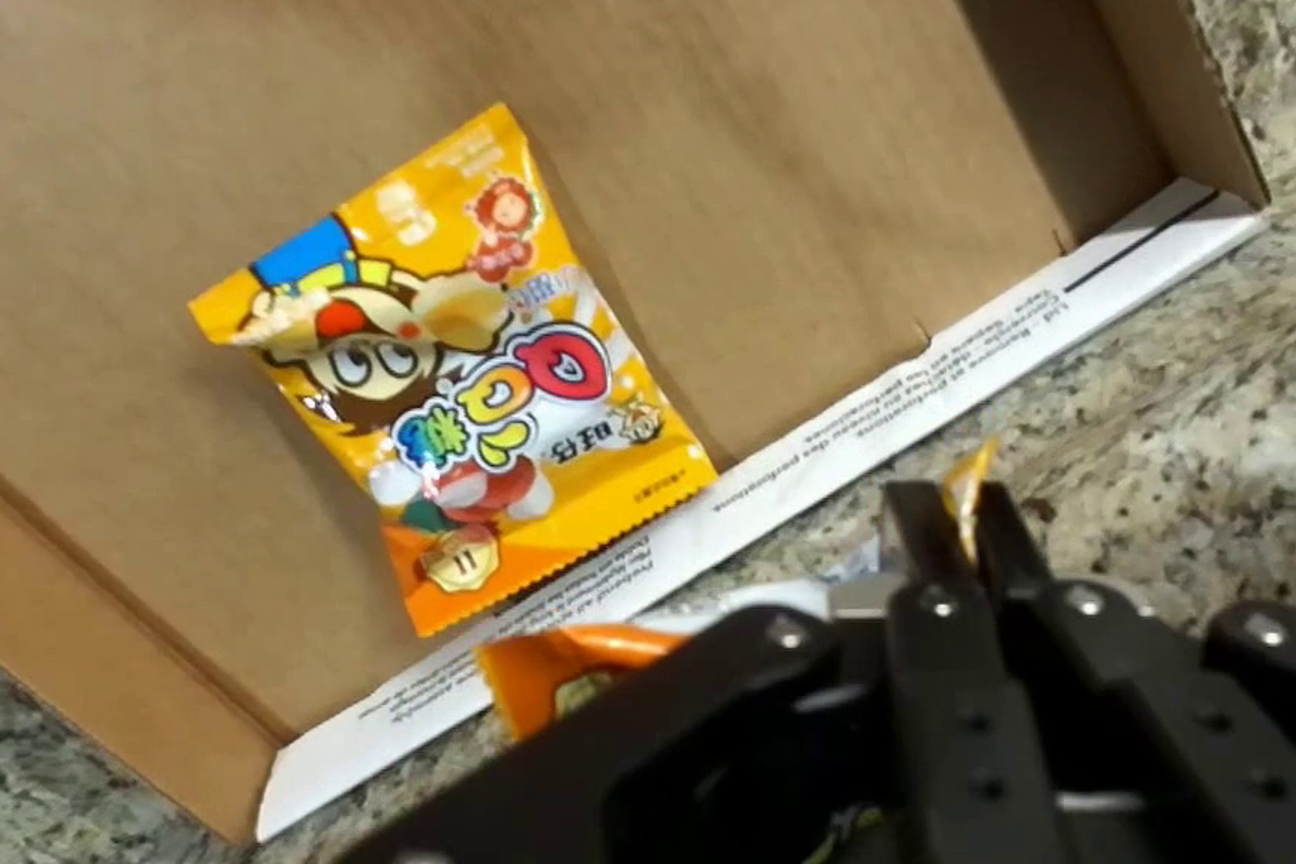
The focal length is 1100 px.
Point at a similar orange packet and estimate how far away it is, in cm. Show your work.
Pixel: (450, 368)
Opposite edges: (345, 204), (572, 560)
Apparent size = √((572 − 345)² + (560 − 204)²) = 422 px
Actual size ≈ 11.0 cm
Distance = focal length × actual size ÷ apparent size = 1100 × 11.0 ÷ 422 = 28.7 cm
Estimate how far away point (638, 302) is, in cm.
30.0
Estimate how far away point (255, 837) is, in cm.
31.4
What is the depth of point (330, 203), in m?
0.279
